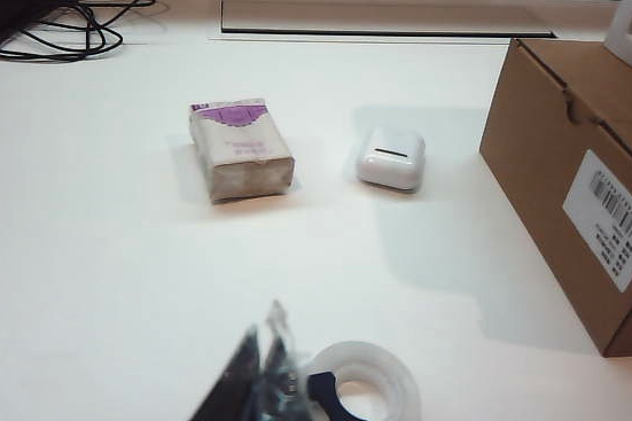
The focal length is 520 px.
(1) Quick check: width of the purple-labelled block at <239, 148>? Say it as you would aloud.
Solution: Fifty-six millimetres.
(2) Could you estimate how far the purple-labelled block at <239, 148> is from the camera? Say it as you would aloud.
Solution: Three hundred seventeen millimetres.
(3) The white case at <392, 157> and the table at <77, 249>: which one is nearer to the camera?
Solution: The table.
